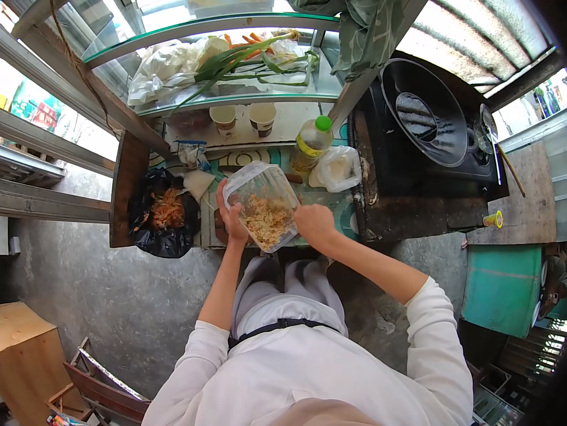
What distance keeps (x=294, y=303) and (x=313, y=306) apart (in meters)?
0.04

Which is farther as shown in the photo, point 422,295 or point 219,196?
point 219,196

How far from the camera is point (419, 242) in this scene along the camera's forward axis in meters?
1.65

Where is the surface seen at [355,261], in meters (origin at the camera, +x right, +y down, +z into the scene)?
(0.125, 0.083, 0.357)

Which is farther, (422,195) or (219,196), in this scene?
(422,195)

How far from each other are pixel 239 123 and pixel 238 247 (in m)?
0.37

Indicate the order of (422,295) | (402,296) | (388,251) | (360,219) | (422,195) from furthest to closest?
(388,251) > (422,195) > (360,219) > (402,296) > (422,295)

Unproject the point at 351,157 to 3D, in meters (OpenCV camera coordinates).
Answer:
(0.196, -0.156, 0.585)

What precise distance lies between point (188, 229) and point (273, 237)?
22.7 cm

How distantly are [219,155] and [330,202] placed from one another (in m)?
0.36

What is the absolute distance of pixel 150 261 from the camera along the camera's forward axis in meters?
1.32

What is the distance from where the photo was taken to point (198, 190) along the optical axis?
575mm

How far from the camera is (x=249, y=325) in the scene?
15.53 inches

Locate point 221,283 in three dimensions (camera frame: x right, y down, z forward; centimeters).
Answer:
(-12.1, 13.9, 40.1)

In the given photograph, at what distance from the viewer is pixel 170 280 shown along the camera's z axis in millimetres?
1351

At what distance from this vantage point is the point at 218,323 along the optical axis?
0.36 m

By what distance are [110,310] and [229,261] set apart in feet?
5.83

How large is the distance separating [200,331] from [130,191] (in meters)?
0.40

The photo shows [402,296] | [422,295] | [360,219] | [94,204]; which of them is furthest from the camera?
[360,219]

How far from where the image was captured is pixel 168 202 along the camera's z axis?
0.53 meters

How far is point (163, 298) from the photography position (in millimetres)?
1333

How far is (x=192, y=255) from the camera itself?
54.16 inches

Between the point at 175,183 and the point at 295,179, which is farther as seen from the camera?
the point at 295,179
